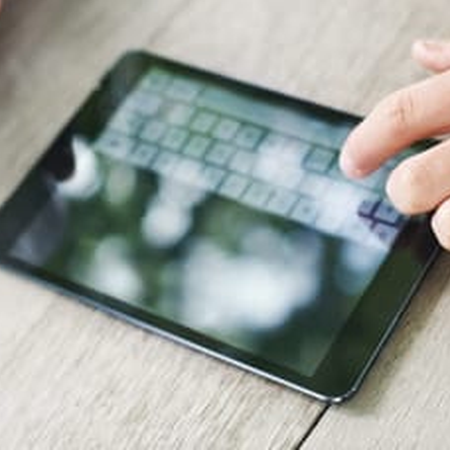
[request] How far is the tablet at (220,224) away from the surface at (322,352)? Report lengths in cm. Number only.
[reply] 8.8
[request] Give the depth of the tablet at (220,224) relative to the camera. Report lengths in cm. Number only.
[reply] 74.8
[request] Quick one: the surface at (322,352) nearer the lens than the surface at (364,62)? Return a boolean.
[reply] True
[request] How far apart, point to point, are the surface at (34,340) and the surface at (401,233)? Report lengths in cm. Number only.
[reply] 17.5
[request] Judge whether the surface at (401,233) lies more than 40 centimetres away from the camera. Return a boolean.
[reply] True
[request] what is distance of the surface at (34,340) to the camera
Report lengths in cm. Number only.
[reply] 73.0
